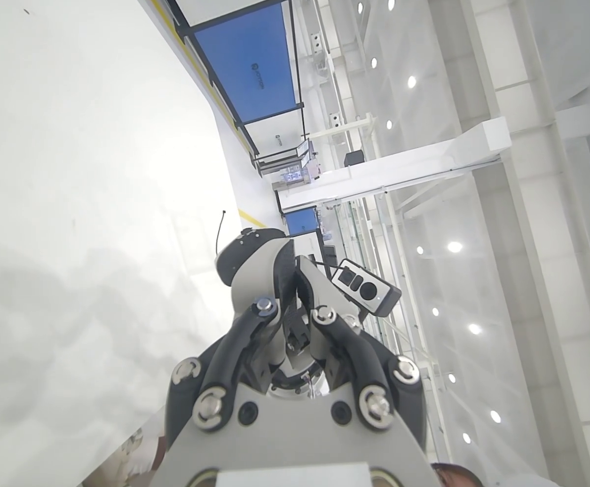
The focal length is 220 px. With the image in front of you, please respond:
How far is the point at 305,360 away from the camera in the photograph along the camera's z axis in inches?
8.00

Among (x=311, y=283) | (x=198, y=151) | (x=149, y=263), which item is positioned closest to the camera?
(x=311, y=283)

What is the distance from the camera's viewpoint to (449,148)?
2880 millimetres

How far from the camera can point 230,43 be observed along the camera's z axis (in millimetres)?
1721

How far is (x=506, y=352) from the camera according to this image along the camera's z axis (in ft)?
9.408

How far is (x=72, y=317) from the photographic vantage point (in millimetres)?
158

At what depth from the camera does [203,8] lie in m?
1.531

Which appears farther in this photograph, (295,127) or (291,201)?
(291,201)

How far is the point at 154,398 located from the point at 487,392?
15.237 feet

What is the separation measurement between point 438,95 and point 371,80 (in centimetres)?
159.3

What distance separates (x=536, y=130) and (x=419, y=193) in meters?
1.386

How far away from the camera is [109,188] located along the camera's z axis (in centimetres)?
21.3

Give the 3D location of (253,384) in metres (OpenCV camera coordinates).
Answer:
(-0.014, 0.049, 0.075)

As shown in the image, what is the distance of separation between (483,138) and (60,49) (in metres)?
3.498

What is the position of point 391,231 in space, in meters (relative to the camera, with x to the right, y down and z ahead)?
(1.866, -0.227, 4.228)

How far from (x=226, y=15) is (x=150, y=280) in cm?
213.3

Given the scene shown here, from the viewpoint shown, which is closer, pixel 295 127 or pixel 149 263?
pixel 149 263

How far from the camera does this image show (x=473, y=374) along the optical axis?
3318 mm

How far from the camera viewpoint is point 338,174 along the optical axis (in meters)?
3.201

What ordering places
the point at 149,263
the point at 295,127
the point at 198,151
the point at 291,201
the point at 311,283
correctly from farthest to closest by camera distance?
the point at 291,201, the point at 295,127, the point at 198,151, the point at 149,263, the point at 311,283

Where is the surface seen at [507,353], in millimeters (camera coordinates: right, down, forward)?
(2800, 1445, 2859)

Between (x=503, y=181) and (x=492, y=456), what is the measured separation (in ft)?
13.035
